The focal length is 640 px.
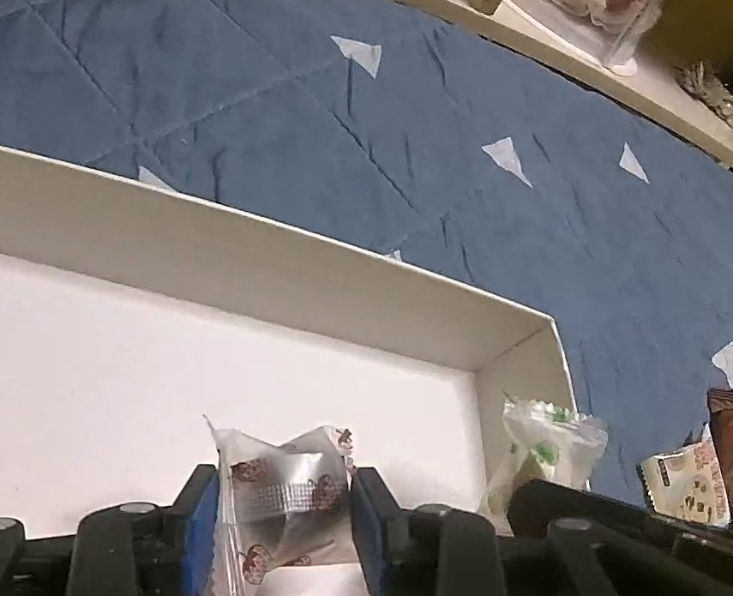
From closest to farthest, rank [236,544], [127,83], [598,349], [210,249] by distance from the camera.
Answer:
1. [236,544]
2. [210,249]
3. [127,83]
4. [598,349]

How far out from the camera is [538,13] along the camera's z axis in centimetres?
52.9

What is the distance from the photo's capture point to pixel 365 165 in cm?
31.6

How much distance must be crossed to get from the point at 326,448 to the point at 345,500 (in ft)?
0.045

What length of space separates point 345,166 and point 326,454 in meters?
0.188

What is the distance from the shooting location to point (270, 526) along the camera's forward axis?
0.139 metres

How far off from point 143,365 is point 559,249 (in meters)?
0.254

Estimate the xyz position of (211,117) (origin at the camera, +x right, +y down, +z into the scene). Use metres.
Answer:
(-0.070, -0.084, 0.282)

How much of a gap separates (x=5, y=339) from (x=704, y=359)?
0.423 meters

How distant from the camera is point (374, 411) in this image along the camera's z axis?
0.247 metres

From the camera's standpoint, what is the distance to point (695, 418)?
0.372 m

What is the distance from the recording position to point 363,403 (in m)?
0.246

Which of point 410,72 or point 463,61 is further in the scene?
point 463,61

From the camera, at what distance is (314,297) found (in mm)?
233

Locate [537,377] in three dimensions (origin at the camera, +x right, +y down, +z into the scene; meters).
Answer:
(0.071, 0.032, 0.257)

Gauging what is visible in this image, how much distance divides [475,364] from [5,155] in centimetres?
20.4

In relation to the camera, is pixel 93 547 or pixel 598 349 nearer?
pixel 93 547

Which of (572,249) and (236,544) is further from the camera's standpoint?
(572,249)

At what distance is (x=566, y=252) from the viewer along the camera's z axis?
371mm

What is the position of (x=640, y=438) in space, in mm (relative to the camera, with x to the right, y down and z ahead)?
(156, 76, 332)

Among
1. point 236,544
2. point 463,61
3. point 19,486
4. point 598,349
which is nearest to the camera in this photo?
point 236,544

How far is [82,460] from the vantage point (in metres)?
0.179

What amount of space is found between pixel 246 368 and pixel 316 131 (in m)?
0.137
